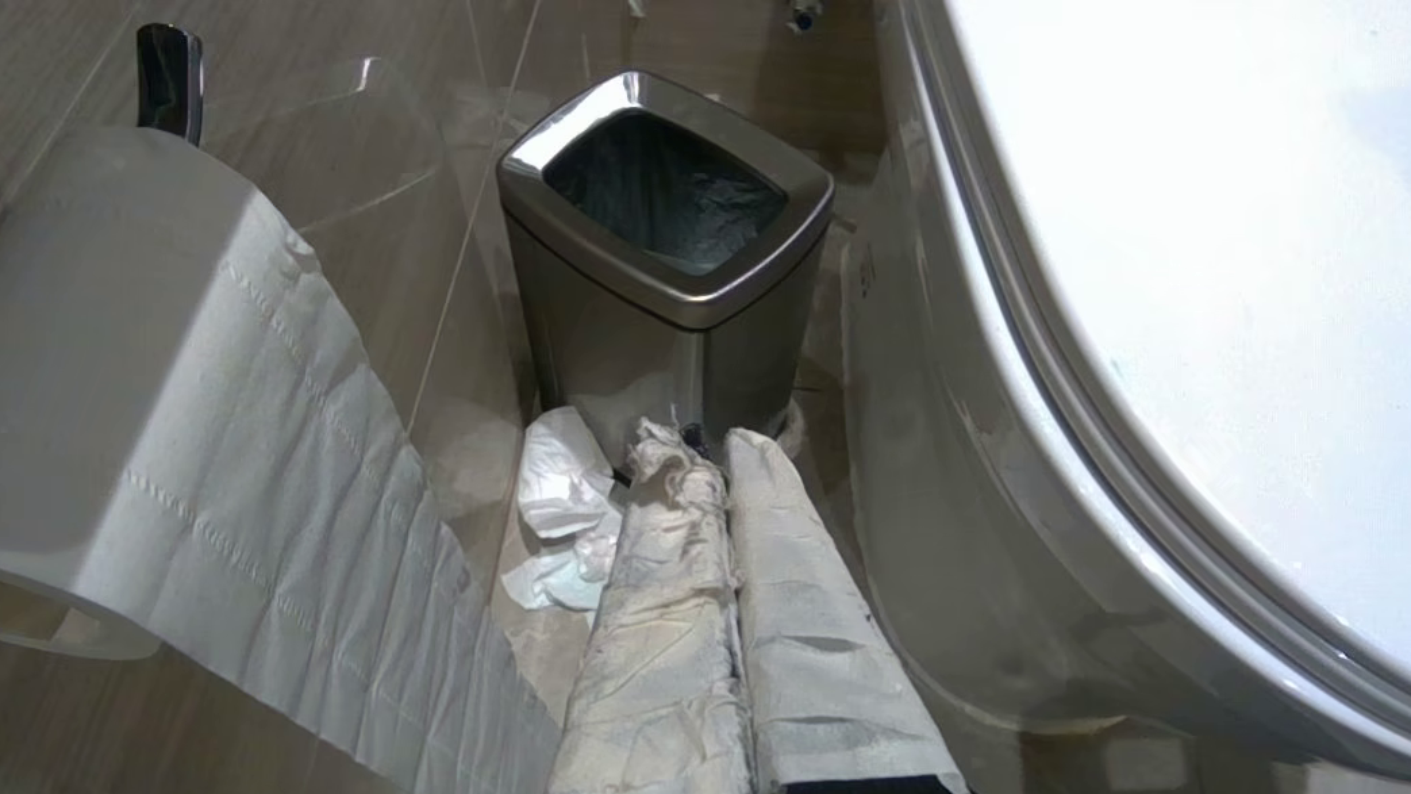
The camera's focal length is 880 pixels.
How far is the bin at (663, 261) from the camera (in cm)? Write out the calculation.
True span: about 24.5 cm
Edge pixels: (521, 291), (825, 229)
Span in pixels = sqrt((825 - 521)^2 + (291 - 229)^2) = 310 px
Depth = focal length * true span / span in pixels = 880 * 24.5 / 310 = 69.5 cm
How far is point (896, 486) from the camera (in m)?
0.748
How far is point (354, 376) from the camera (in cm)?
25.0
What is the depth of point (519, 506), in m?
0.818
